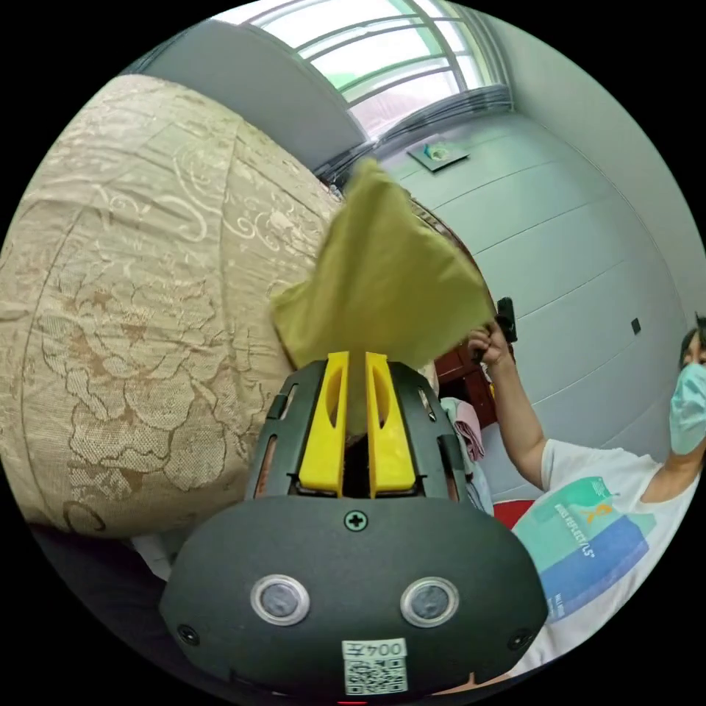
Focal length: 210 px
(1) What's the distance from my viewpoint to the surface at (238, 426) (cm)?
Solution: 25.2 centimetres or so.
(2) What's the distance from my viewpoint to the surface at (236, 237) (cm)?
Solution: 40.1 centimetres or so.
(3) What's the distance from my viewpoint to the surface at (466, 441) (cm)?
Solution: 109.7 centimetres or so.
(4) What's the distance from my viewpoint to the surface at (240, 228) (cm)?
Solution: 42.6 centimetres or so.
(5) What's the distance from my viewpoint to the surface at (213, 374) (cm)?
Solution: 24.8 centimetres or so.
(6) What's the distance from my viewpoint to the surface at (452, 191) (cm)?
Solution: 175.1 centimetres or so.
